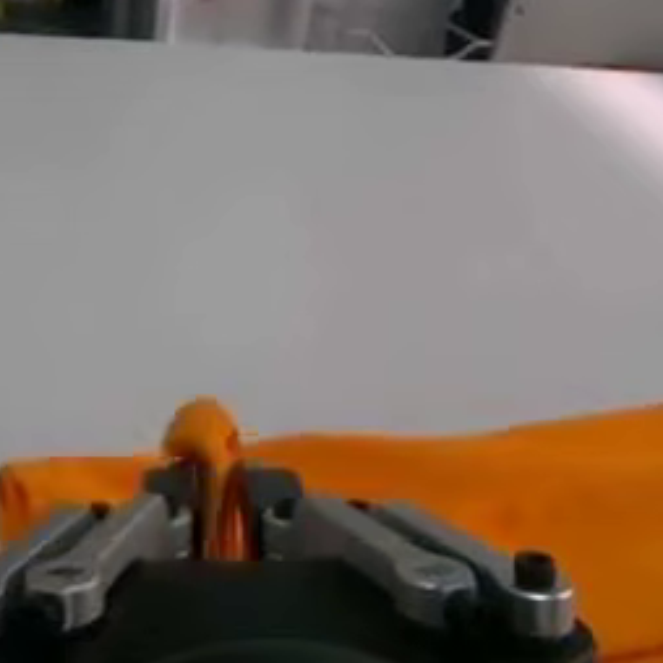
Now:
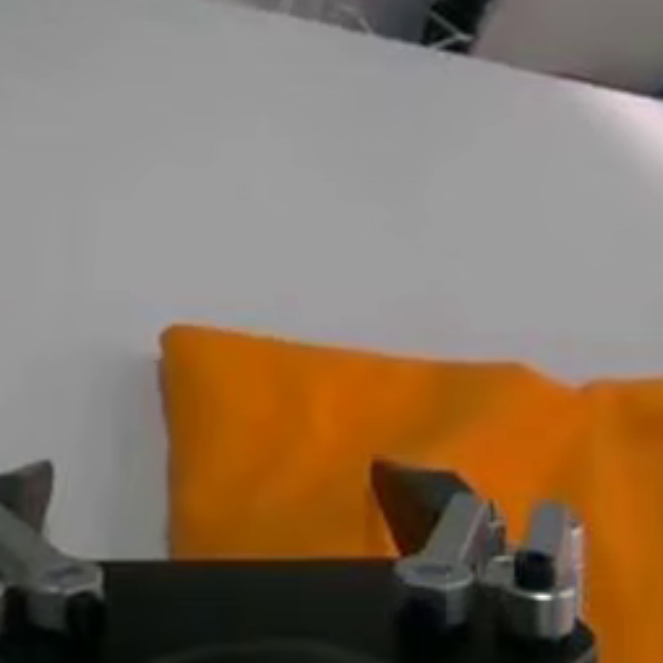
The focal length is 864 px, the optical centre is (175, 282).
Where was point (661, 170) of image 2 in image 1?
[633, 140]
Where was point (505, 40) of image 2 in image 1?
[525, 40]
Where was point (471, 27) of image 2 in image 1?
[490, 32]
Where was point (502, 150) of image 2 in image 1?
[464, 142]
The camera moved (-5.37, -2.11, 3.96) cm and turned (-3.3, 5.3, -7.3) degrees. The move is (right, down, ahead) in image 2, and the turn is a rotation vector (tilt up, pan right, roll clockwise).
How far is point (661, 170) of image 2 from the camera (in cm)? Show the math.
Match in image 1: (633, 140)
Lens distortion: small
Corrected for the turn = (633, 140) rotated by (3.3, -5.3, 7.3) degrees = (555, 148)
Parallax in x = 555 − 661 = -106 px
Pixels from centre = 555 − 175 = 380 px
Depth = (focal length × move right − pixels from centre × move ahead) ÷ parallax = (864 × (-5.37) − 380 × 3.96) ÷ (-106) = (-4639.68 − 1504.8) ÷ (-106) = -6144.48 ÷ (-106) = 58.0 cm
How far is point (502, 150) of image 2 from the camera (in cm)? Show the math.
Match in image 1: (464, 142)
Lens distortion: small
Corrected for the turn = (464, 142) rotated by (3.3, -5.3, 7.3) degrees = (398, 127)
Parallax in x = 398 − 502 = -104 px
Pixels from centre = 398 − 175 = 223 px
Depth = (focal length × move right − pixels from centre × move ahead) ÷ parallax = (864 × (-5.37) − 223 × 3.96) ÷ (-104) = (-4639.68 − 883.08) ÷ (-104) = -5522.76 ÷ (-104) = 53.1 cm
